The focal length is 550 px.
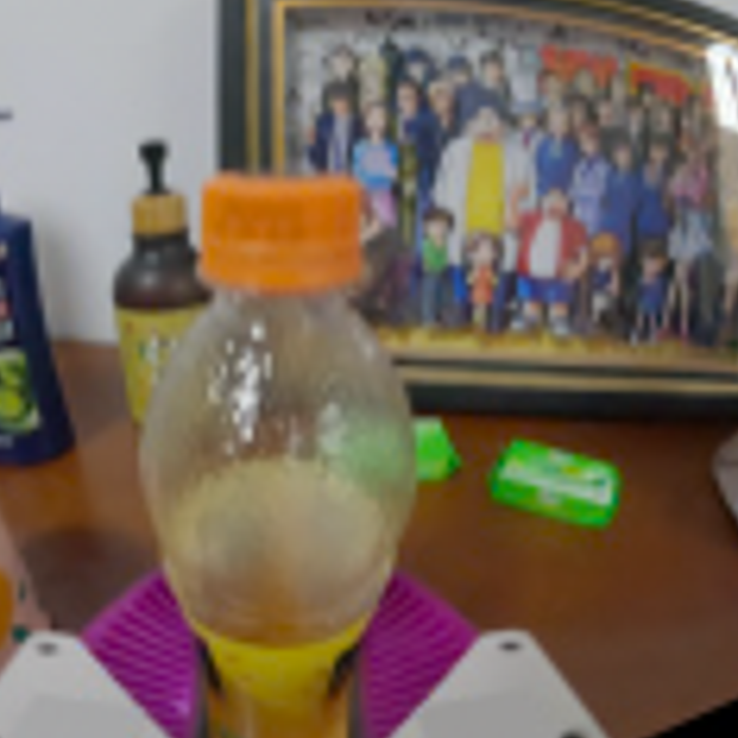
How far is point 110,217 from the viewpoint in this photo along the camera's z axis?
470 mm

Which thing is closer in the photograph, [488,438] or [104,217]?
[488,438]

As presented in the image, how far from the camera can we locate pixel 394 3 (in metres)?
0.34

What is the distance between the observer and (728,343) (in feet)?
1.34

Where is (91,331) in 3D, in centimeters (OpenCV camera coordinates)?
(-29.0, -3.9, 52.8)

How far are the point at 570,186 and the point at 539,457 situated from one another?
0.20 m

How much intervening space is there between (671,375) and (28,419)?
1.638ft

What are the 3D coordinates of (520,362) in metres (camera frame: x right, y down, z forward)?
(0.121, -0.004, 0.427)

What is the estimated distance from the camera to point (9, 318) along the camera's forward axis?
29.0 centimetres

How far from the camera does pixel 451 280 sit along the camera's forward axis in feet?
1.34

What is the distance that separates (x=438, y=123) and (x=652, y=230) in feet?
0.62

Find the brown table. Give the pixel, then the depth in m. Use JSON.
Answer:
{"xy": [646, 640], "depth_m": 0.237}

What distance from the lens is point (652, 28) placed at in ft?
1.08

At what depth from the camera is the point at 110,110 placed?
423 mm

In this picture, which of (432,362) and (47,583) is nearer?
(47,583)

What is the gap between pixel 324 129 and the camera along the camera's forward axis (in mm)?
379

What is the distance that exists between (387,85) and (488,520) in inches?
12.09

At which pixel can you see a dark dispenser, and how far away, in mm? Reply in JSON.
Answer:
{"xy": [160, 280], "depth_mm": 327}

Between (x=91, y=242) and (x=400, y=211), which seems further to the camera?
(x=91, y=242)

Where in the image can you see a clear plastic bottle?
(280, 432)
